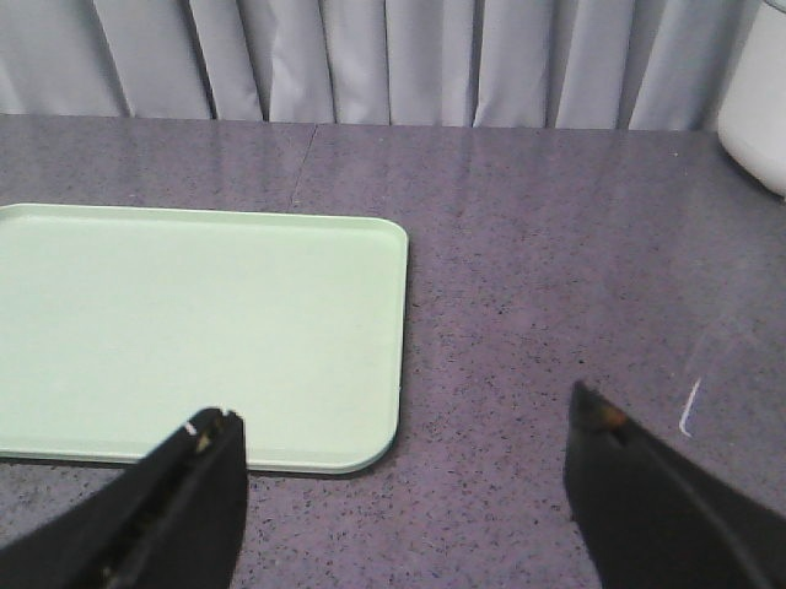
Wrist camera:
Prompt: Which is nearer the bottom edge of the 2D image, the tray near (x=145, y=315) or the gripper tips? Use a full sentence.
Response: The gripper tips are nearer the bottom of the 2D image than the tray near (x=145, y=315).

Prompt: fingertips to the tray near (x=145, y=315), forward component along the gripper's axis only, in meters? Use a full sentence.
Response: The fingertips would come level with the tray near (x=145, y=315) after a forward move of 0.304m.

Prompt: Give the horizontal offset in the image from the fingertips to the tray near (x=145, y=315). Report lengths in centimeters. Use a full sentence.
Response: To line the gripper up with the tray near (x=145, y=315), it needs to move 18.2cm to the left.

